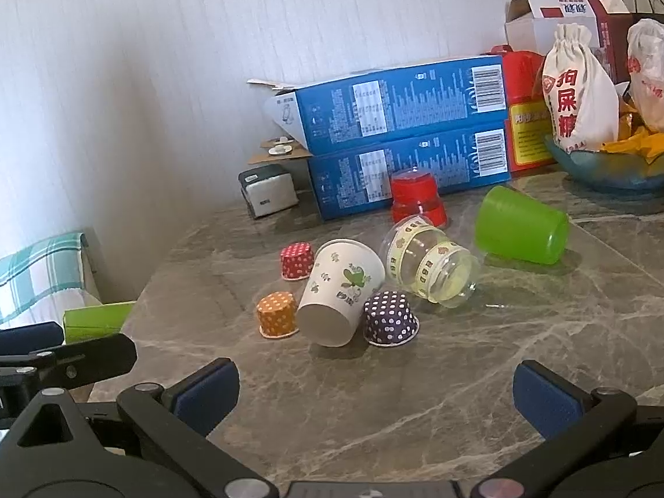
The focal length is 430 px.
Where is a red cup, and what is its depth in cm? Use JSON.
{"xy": [415, 194], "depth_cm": 54.5}
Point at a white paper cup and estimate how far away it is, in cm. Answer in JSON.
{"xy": [347, 273], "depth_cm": 37.8}
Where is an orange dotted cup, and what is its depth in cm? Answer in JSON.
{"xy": [277, 309], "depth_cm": 40.5}
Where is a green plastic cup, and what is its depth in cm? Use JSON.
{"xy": [515, 226], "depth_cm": 41.7}
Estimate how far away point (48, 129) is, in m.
0.732
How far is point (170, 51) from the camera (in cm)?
73.2
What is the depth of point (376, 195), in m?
0.664
